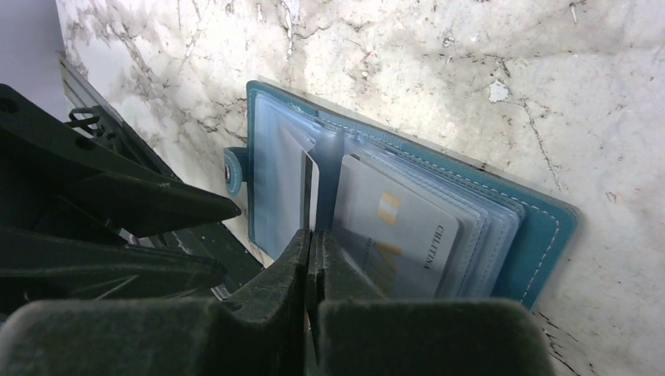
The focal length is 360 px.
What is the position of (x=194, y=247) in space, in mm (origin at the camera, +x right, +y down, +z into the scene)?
(-125, 54, 322)

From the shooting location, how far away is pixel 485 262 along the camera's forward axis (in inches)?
4.20

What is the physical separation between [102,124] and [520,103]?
0.46 metres

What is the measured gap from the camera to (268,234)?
7.78 inches

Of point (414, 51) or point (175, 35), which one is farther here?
point (175, 35)

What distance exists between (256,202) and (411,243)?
0.344ft

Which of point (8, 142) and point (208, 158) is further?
point (208, 158)

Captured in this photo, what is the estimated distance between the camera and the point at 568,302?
106 mm

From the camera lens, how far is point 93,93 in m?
0.46

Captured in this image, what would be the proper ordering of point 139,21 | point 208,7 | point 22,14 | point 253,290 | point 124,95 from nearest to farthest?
point 253,290
point 208,7
point 139,21
point 124,95
point 22,14

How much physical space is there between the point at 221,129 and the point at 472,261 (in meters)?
0.18

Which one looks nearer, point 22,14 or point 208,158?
point 208,158

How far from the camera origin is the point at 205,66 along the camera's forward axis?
0.23 meters

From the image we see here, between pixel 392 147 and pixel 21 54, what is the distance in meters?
0.66

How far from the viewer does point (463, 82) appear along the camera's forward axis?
0.11 meters

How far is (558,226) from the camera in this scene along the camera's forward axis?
99 millimetres

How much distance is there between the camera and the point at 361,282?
0.09 meters

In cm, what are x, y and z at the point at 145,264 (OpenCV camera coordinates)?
(-8.0, 3.3, 15.1)

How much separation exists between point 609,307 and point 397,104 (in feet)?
0.30

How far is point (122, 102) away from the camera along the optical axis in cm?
38.0

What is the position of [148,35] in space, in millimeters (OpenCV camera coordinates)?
(-148, -123, 287)

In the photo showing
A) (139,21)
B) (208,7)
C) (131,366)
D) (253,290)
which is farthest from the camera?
(139,21)
